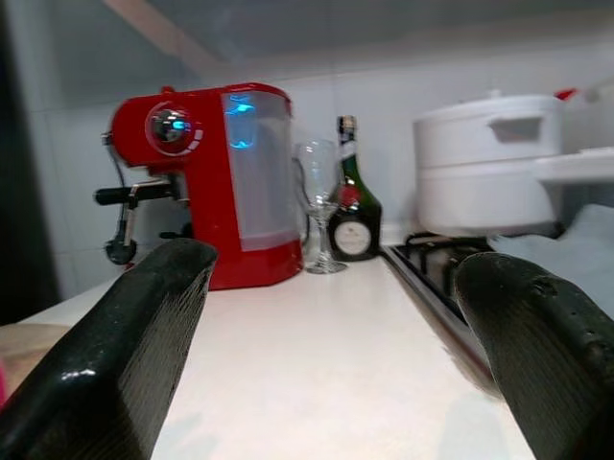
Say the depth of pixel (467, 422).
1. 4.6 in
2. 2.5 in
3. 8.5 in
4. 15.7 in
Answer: 3
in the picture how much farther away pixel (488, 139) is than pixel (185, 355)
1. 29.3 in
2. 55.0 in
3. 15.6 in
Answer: 3
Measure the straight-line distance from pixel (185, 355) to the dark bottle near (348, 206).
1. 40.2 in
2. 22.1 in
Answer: 2
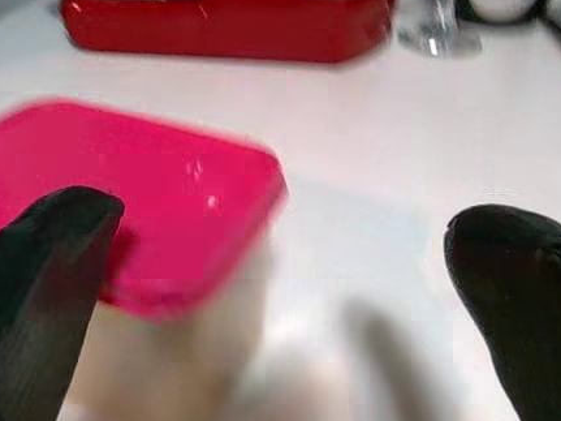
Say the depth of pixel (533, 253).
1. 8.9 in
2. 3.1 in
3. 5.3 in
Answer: 2
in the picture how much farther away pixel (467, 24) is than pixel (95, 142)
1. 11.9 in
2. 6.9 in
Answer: 1
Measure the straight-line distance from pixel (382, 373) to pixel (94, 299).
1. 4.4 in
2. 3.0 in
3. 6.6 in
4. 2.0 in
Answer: 1
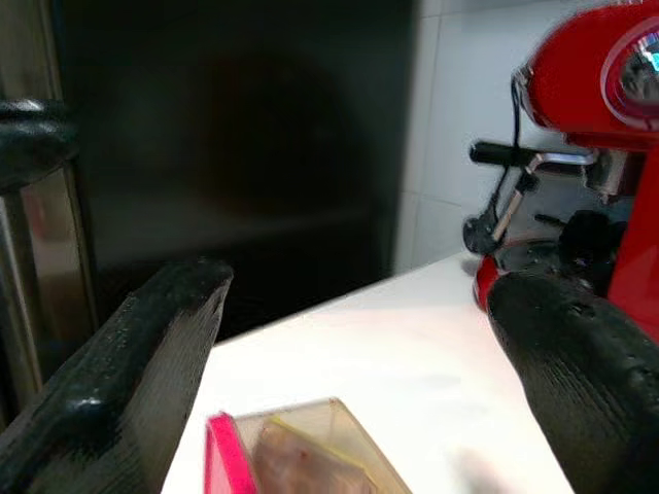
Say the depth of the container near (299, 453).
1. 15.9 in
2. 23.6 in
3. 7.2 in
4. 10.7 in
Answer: 3
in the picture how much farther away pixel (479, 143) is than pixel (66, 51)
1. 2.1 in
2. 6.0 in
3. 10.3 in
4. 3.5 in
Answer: 2
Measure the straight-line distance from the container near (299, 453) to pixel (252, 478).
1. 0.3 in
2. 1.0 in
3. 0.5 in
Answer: 2
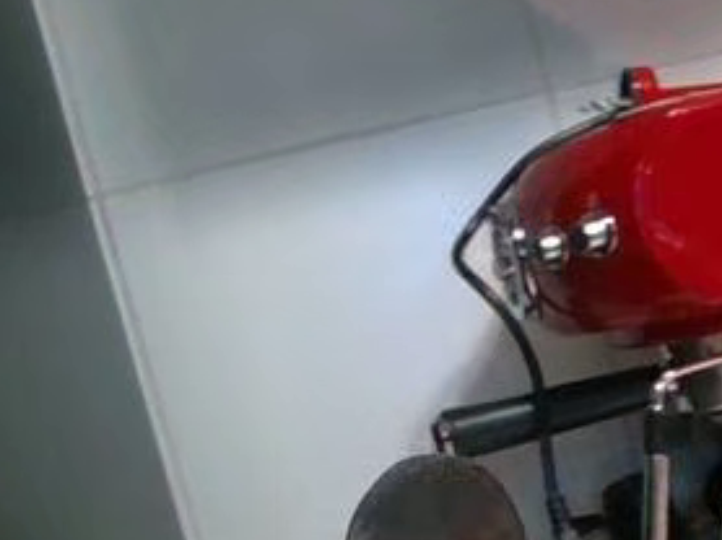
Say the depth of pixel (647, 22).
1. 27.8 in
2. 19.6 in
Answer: 1
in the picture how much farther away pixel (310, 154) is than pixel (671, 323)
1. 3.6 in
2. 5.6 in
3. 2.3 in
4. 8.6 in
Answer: 4
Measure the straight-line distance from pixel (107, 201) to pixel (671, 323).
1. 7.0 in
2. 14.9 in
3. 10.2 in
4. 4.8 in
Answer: 2
